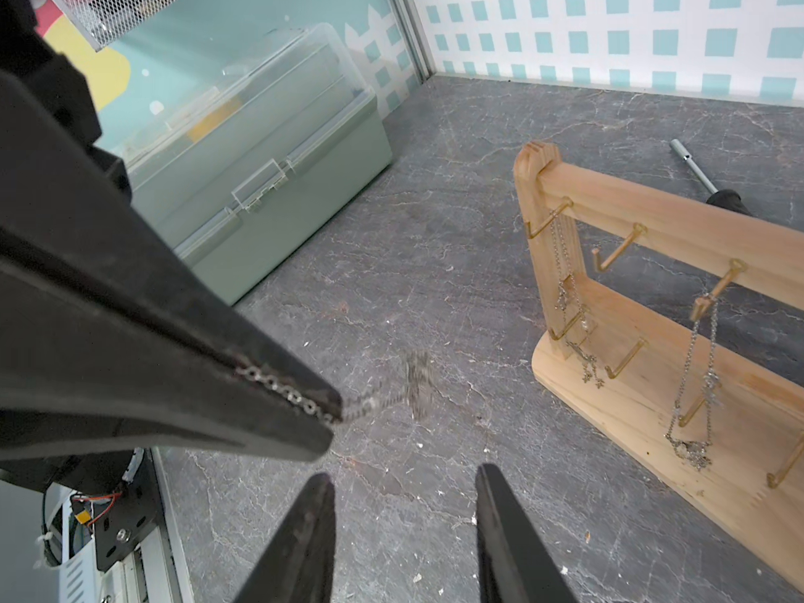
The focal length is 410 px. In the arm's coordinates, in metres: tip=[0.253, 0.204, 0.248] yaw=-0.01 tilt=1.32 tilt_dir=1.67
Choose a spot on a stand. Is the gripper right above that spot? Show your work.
Stand: at (747, 241)
Going straight down, the gripper lands: below the image
Error right in the image ≈ 0.128 m
Error up in the image ≈ 0.096 m
Image right, in the arm's axes = (cos(yaw), sin(yaw)) = (cos(-0.01), sin(-0.01)) = (1.000, -0.010)
Image up, in the arm's axes = (-sin(yaw), cos(yaw)) = (0.010, 1.000)
Move = error right × image right + error up × image up = 0.128 × (1.000, -0.010) + 0.096 × (0.010, 1.000) = (0.129, 0.095) m
Goal = tip + move = (0.253, 0.204) + (0.129, 0.095) = (0.382, 0.299) m
Length of the move = √(0.129² + 0.095²) = 0.160 m
Lined up (within 0.02 m)? 0.160 ≥ 0.02, so no
